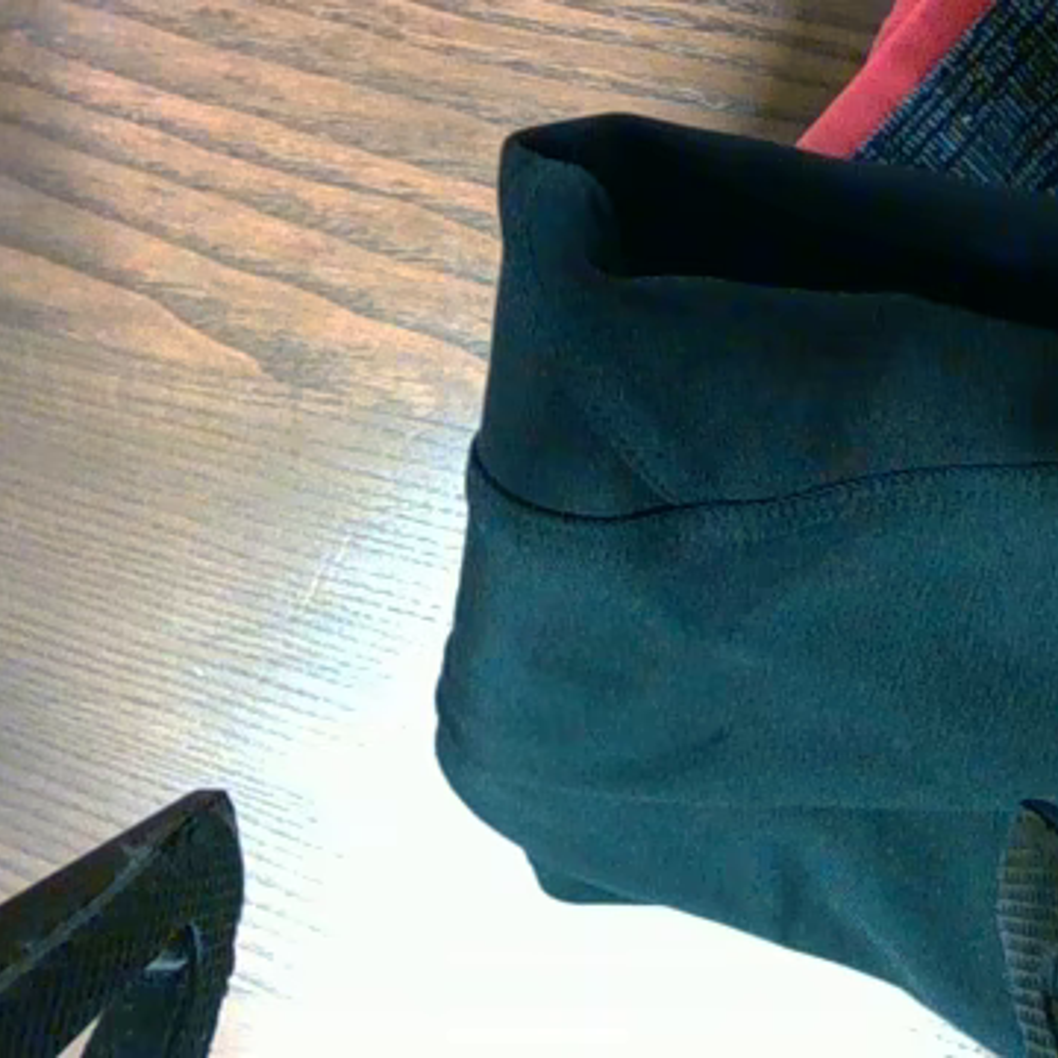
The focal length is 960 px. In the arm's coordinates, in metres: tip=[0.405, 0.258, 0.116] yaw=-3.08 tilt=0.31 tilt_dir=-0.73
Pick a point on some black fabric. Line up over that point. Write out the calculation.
Black fabric: at (1015, 498)
Going straight down, the gripper lands at: (711, 661)
Offset right in the picture ≈ 0.045 m
Offset up in the picture ≈ 0.028 m
Picture right, in the arm's axes = (cos(yaw), sin(yaw)) = (cos(-3.08), sin(-3.08)) = (-0.998, -0.062)
Picture up, in the arm's axes = (-sin(yaw), cos(yaw)) = (0.062, -0.998)
Move = offset right × picture right + offset up × picture up = 0.045 × (-0.998, -0.062) + 0.028 × (0.062, -0.998) = (-0.043, -0.031) m
Goal = tip + move = (0.405, 0.258) + (-0.043, -0.031) = (0.362, 0.227) m
Length of the move = √((-0.043)² + (-0.031)²) = 0.053 m
Lined up before moving (within 0.02 m)? 0.053 ≥ 0.02, so no
